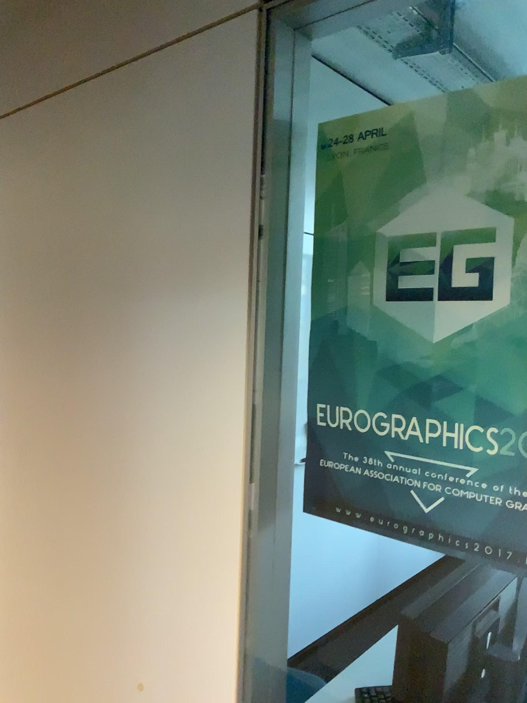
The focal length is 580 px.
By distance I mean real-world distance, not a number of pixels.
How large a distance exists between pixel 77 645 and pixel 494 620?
33.1 inches

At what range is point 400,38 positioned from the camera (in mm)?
2557

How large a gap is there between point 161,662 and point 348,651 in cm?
143

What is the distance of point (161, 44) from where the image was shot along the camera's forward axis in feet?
3.28

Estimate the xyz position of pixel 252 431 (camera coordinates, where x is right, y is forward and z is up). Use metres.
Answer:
(-0.01, 0.87, -0.13)

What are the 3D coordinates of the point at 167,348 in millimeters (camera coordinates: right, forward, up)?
(-159, 981, -8)

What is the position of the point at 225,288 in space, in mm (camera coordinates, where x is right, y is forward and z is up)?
(-57, 896, 85)

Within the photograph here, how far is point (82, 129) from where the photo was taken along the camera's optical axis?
3.76 feet

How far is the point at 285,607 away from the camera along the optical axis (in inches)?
36.9

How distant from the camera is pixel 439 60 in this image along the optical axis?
8.80 ft

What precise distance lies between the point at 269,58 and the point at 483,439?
62 cm

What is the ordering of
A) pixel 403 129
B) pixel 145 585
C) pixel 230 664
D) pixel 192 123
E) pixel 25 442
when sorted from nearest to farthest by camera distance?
pixel 403 129 < pixel 230 664 < pixel 192 123 < pixel 145 585 < pixel 25 442

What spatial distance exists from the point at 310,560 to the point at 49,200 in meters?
2.21

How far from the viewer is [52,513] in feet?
4.02

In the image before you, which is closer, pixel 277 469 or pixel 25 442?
pixel 277 469

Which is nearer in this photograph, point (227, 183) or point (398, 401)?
point (398, 401)

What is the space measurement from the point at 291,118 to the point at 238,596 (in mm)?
717

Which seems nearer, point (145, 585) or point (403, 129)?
point (403, 129)

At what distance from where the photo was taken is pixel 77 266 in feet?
3.81

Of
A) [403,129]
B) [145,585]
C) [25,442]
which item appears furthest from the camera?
[25,442]

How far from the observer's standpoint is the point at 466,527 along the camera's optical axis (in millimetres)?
752

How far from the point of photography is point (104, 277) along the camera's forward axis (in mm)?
1101

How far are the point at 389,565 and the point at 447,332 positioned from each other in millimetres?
1881
